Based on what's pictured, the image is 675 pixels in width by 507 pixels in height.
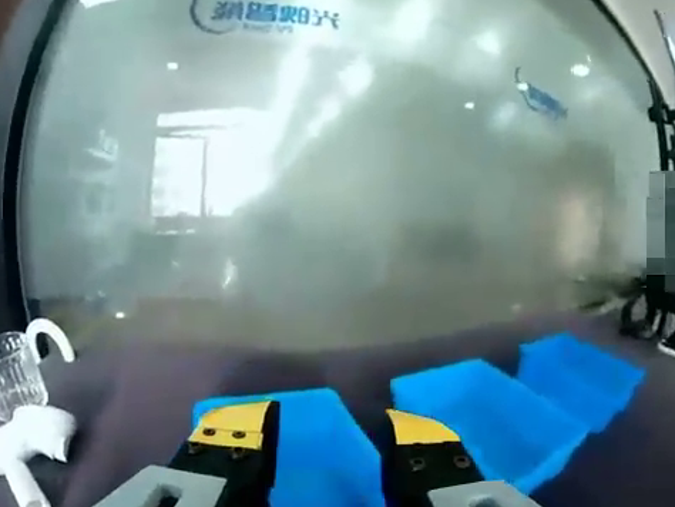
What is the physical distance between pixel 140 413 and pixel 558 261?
0.869 m

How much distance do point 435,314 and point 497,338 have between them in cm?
14.2

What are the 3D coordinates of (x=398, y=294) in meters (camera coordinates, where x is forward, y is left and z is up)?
(0.485, -0.099, -0.065)

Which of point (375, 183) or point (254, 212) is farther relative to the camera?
point (375, 183)

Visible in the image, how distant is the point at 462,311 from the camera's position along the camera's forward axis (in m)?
0.531

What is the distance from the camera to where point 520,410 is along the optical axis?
0.733ft

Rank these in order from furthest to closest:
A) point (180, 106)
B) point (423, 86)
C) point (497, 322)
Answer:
point (497, 322)
point (423, 86)
point (180, 106)

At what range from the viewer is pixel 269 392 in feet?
1.050

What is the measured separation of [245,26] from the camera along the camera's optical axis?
0.355 metres

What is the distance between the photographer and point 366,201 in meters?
0.448

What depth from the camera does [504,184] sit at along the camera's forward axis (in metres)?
0.523

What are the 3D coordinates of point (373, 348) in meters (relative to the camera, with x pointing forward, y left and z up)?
(0.470, -0.059, -0.152)

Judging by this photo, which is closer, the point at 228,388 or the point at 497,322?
the point at 228,388

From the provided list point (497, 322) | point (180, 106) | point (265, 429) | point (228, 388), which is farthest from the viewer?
point (497, 322)

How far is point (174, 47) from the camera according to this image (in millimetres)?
331

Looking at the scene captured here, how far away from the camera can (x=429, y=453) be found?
70 millimetres

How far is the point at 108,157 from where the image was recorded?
0.331 m

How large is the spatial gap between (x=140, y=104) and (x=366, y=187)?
14.46 inches

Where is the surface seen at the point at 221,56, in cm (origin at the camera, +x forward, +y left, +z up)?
(35.5, 16.7, 29.6)

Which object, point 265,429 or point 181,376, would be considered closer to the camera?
point 265,429

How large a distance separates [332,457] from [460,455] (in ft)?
0.509

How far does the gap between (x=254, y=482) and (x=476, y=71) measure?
0.660 m

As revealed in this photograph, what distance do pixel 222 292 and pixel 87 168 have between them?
29.2 cm
